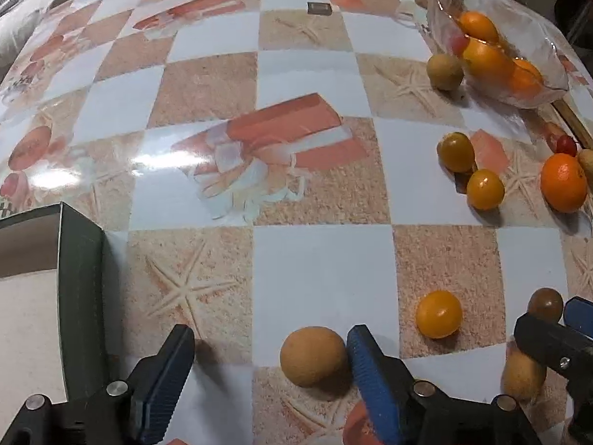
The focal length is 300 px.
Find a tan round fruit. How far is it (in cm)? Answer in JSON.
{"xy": [313, 355], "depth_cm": 10.2}
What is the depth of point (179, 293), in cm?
13.2
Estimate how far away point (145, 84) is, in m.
0.17
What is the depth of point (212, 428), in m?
0.12
